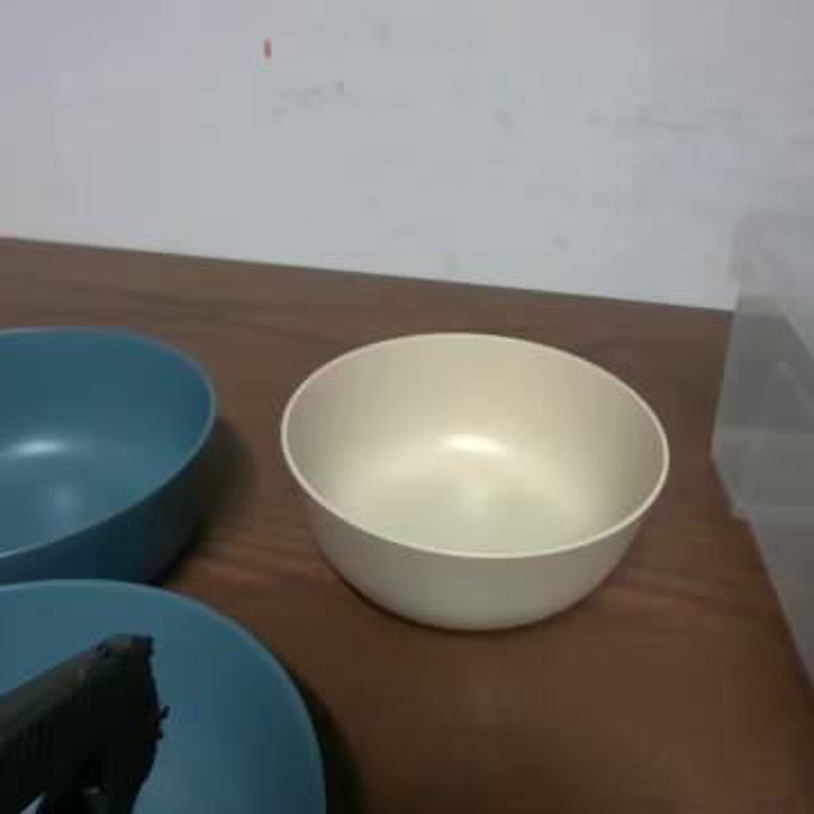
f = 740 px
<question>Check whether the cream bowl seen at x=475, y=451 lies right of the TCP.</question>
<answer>No.</answer>
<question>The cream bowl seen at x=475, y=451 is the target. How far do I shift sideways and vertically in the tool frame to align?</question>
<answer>Move the gripper 0.4 inches to the left and 4.9 inches down.</answer>
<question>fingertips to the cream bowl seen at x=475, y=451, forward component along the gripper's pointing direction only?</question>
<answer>10.9 inches from the fingertips.</answer>
